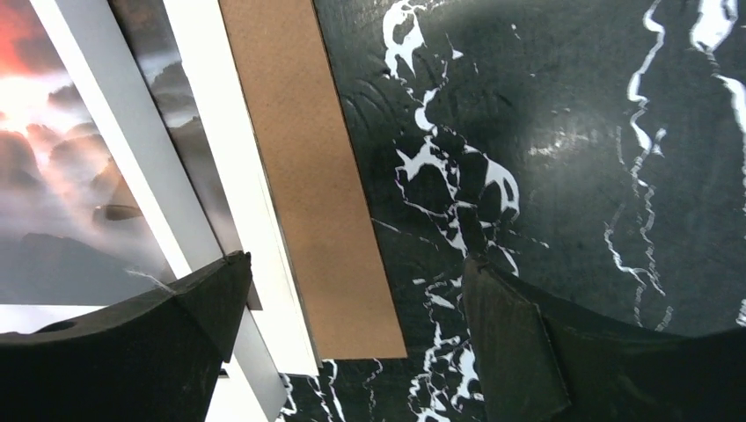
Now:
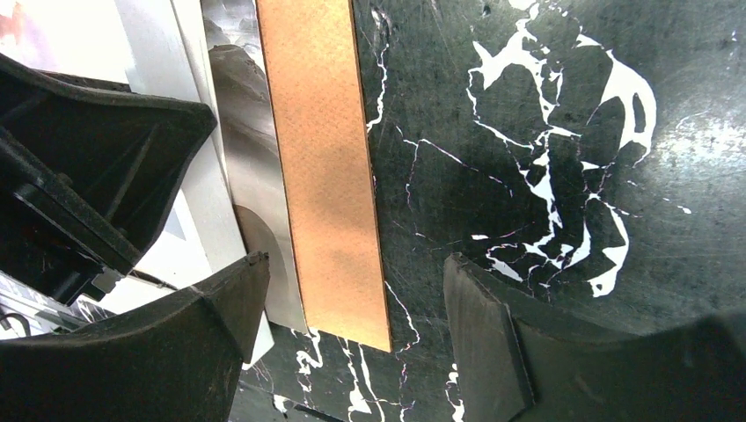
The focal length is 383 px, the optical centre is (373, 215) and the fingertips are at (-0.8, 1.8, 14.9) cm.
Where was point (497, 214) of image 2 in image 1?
[429, 263]
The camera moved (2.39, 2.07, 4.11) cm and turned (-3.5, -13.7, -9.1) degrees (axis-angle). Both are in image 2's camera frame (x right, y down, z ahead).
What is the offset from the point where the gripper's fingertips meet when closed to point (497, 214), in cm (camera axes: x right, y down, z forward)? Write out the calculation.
Match in image 1: (429, 263)
Lens distortion: small
Corrected for the turn = (429, 263) rotated by (3.5, 13.7, 9.1) degrees = (520, 258)
Parallax in y = 258 - 214 = 44 px
Pixels from centre = 258 - 215 = 43 px
Depth = (focal length × move down - pixels from centre × move ahead) / parallax = (383 × 2.07 - 43 × 4.11) / 44 = (792.81 - 176.73) / 44 = 616.08 / 44 = 14.0 cm
Right of the camera = (x - centre x) × depth / focal length = (497 - 373) × 14.0 / 383 = 4.5 cm
Down from the camera = (y - centre y) × depth / focal length = (214 - 215) × 14.0 / 383 = 0.0 cm
Offset = (right, down, depth) - fingertips = (4.5, 0.0, 14.0) - (-0.8, 1.8, 14.9) = (5.3, -1.8, -0.9) cm
Between the fingers? no
